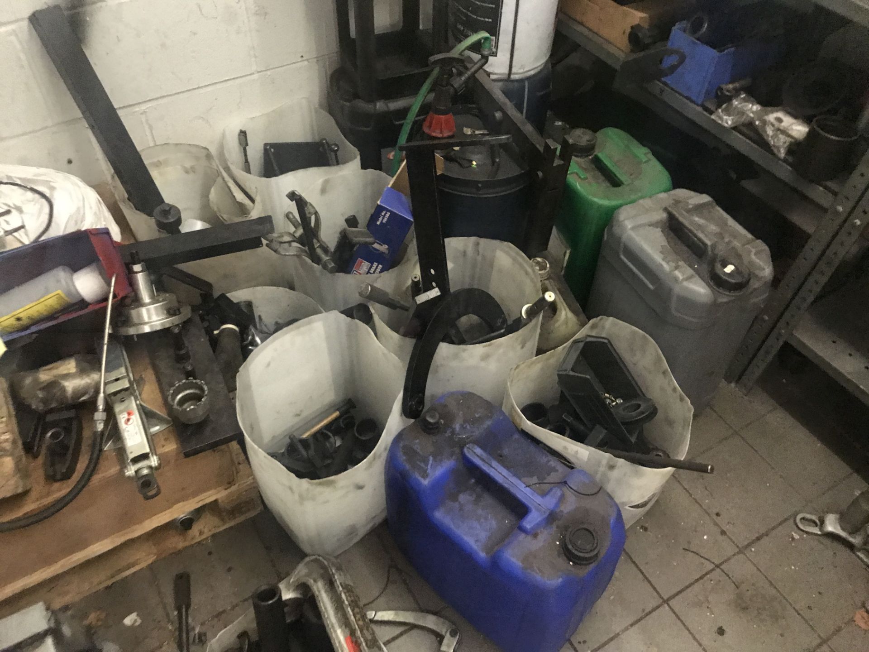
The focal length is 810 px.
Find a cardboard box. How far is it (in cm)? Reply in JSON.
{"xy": [388, 225], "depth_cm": 173.2}
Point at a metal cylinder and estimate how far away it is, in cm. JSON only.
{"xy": [826, 149], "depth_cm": 155.3}
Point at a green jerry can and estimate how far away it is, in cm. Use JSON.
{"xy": [602, 195], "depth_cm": 179.2}
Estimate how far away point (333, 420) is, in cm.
174.8
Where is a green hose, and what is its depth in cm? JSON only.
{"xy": [427, 90], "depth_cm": 171.1}
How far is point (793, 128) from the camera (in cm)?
165.0
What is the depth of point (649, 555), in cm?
171.4
